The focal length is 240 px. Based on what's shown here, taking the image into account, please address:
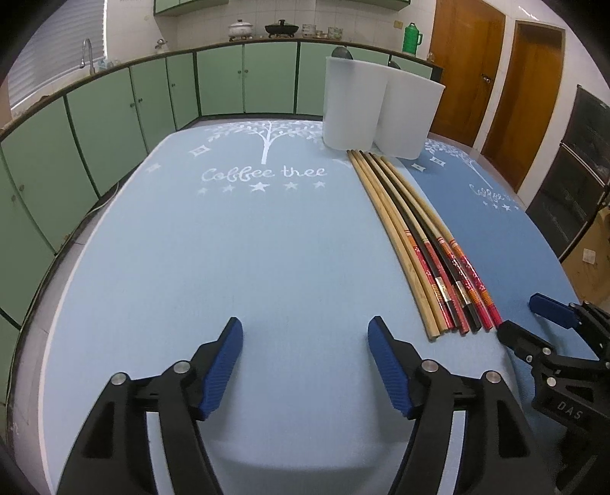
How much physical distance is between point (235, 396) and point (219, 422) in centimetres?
1.7

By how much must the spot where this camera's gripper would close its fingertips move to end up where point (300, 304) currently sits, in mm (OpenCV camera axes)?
(-2, -8, 5)

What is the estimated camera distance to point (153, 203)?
7.43 inches

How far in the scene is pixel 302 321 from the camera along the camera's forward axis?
12.9 centimetres

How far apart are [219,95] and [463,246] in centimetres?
225.7

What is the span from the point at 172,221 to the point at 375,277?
0.549ft

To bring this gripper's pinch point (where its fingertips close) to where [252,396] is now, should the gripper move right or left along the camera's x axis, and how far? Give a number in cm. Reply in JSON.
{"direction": "left", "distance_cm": 2.6}

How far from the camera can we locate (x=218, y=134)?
0.966ft

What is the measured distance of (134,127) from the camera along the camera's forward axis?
1000 millimetres

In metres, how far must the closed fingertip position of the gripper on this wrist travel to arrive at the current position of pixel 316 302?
0.013

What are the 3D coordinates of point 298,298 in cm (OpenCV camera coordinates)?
(-0.4, 2.4, 13.8)

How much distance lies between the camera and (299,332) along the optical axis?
4.89 inches

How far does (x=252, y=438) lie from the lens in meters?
0.086

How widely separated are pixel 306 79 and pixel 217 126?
1.727m

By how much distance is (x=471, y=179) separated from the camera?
0.276 metres

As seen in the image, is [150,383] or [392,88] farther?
[392,88]

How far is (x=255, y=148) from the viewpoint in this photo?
26.2 centimetres

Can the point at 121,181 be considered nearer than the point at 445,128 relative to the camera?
Yes

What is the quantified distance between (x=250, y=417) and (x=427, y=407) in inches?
3.22

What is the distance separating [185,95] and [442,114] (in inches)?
102.33

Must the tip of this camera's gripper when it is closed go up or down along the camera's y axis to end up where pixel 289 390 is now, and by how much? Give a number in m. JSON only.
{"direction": "down", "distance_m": 0.031}

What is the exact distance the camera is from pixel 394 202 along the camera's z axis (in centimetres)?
20.5

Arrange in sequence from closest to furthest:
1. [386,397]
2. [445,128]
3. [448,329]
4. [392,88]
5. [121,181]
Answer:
[386,397] < [448,329] < [392,88] < [121,181] < [445,128]

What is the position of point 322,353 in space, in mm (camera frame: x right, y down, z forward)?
(9, 50, 118)

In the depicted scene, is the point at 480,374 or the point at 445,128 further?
the point at 445,128

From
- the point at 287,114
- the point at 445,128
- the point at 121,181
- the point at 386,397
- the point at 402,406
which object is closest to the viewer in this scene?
the point at 402,406

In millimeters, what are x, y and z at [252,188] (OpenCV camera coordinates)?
(-49, -65, 206)
